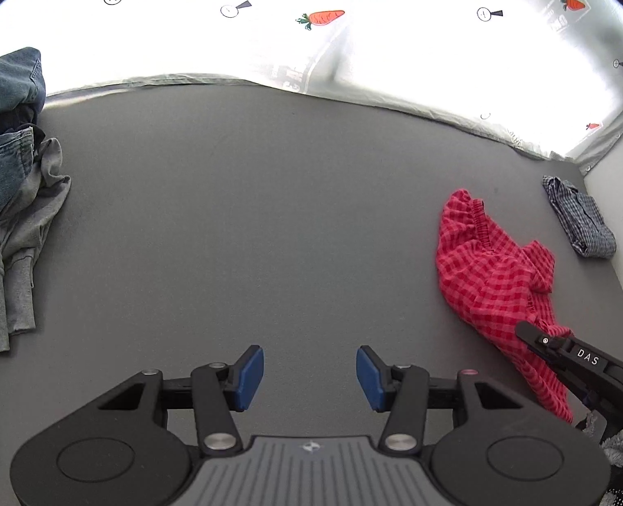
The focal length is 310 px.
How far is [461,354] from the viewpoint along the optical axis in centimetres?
33.0

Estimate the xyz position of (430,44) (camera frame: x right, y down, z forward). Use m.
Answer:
(0.213, -0.380, 0.430)

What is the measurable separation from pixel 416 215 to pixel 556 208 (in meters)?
0.507

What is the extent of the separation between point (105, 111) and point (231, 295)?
1.296 ft

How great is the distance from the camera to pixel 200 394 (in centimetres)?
7.7

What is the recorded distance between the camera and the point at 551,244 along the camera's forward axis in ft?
1.696

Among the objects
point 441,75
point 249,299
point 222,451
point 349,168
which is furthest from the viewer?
point 441,75

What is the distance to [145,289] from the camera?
0.276 m

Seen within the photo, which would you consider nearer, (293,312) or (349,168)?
(293,312)

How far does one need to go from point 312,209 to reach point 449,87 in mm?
439

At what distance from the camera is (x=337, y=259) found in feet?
1.148

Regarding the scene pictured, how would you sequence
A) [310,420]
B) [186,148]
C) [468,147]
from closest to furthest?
[310,420] < [186,148] < [468,147]

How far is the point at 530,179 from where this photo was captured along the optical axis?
628 millimetres

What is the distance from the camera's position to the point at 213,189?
1.168 feet

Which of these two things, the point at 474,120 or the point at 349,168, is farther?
the point at 474,120

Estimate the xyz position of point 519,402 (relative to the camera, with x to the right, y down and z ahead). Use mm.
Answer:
(60, 41, 65)

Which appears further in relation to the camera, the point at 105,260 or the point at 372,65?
the point at 372,65

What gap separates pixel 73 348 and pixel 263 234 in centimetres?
24.2

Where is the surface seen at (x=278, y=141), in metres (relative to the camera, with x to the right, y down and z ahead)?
(-0.047, -0.164, 0.427)

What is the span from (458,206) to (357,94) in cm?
28.7

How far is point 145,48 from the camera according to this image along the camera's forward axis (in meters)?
0.371

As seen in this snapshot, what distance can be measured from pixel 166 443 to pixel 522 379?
1.495ft

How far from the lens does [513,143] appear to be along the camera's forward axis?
0.671 meters
